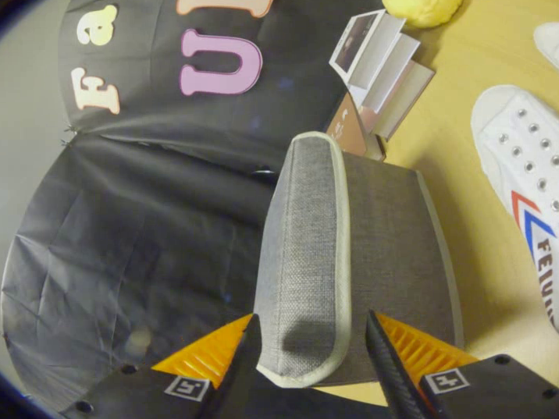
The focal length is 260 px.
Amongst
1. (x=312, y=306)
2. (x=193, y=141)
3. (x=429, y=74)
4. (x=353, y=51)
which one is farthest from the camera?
(x=193, y=141)

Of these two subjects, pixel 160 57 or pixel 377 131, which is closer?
pixel 377 131

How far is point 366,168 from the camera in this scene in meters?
0.27

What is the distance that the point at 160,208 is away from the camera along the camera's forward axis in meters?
1.07

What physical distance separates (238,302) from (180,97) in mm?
973

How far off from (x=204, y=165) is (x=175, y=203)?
24.6cm

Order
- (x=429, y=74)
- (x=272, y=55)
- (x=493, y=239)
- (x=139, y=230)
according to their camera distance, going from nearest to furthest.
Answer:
(x=493, y=239) → (x=429, y=74) → (x=272, y=55) → (x=139, y=230)

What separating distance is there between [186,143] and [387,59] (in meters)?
1.05

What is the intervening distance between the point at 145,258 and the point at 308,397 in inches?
33.52

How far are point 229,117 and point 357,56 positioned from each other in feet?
2.50

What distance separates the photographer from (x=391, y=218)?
230 mm

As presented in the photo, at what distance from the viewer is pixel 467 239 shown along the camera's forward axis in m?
0.21

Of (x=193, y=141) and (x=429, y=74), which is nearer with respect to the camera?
(x=429, y=74)

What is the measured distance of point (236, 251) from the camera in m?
0.99

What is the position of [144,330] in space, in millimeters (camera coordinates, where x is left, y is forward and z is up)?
(530, 764, -505)

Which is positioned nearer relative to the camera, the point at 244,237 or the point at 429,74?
the point at 429,74

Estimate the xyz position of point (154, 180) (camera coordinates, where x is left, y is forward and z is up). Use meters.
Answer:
(0.615, 1.141, 0.163)

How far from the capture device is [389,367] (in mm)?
80

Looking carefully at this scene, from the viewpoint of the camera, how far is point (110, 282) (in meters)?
0.86

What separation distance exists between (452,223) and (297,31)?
2.611ft

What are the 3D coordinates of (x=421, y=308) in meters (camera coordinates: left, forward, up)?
(-0.120, 0.179, -0.098)

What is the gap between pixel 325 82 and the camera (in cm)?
79.4

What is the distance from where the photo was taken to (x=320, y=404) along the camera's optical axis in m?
0.59
